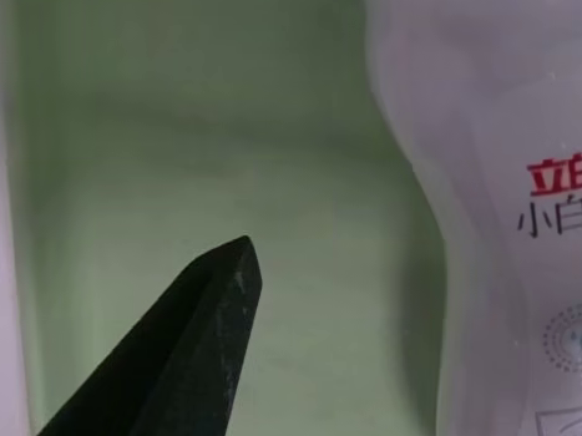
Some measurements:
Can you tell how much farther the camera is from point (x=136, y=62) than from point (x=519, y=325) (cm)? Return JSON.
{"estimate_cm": 3.1}

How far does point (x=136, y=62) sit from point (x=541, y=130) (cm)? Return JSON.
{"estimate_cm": 7.2}

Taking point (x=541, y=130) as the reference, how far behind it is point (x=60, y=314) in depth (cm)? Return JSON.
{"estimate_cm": 6.4}

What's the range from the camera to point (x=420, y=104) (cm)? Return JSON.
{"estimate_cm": 10.6}

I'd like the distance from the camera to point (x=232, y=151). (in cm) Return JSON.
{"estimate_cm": 14.8}

